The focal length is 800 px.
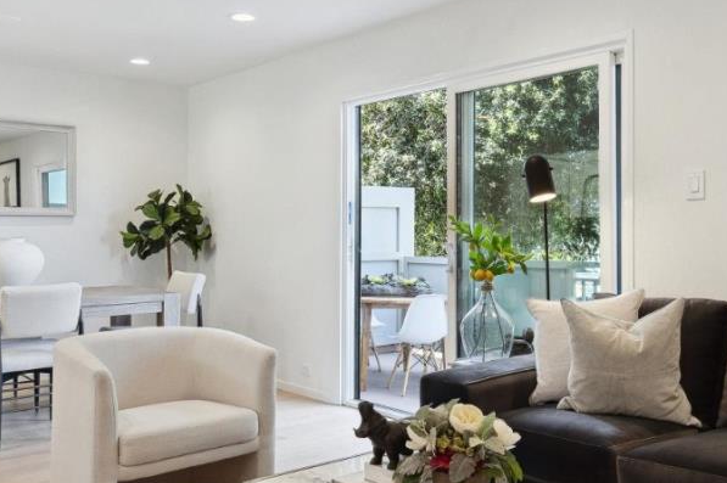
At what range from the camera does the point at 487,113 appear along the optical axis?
434cm

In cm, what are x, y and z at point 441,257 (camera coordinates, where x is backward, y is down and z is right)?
(-514, 10, 52)

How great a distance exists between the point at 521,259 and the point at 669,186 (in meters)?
0.90

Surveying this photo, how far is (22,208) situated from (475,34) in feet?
12.4

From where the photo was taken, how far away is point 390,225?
559 centimetres

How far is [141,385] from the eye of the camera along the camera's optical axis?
3.33 m

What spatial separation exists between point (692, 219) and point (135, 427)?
7.82 ft

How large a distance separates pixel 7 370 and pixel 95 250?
217 cm

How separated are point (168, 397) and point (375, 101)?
2.46 metres

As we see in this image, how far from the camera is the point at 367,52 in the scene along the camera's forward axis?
5051 mm

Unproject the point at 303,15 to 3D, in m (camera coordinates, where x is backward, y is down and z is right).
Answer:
(-4.72, -1.34, -0.34)

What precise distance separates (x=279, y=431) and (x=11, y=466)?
4.53ft

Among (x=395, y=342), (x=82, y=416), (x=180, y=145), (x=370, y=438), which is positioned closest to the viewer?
(x=370, y=438)

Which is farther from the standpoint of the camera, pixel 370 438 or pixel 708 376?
pixel 708 376

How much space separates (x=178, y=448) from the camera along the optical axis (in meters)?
2.95

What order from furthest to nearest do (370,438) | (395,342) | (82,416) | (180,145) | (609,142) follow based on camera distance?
(180,145), (395,342), (609,142), (82,416), (370,438)

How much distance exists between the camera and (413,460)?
78.0 inches

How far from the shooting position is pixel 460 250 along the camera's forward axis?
4.40m

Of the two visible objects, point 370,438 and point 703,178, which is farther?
point 703,178

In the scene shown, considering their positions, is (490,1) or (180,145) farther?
(180,145)

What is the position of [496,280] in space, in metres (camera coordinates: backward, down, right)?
(-4.27, 0.21, 0.73)

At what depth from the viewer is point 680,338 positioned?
9.63 feet

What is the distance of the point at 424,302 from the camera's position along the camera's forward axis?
16.5 ft
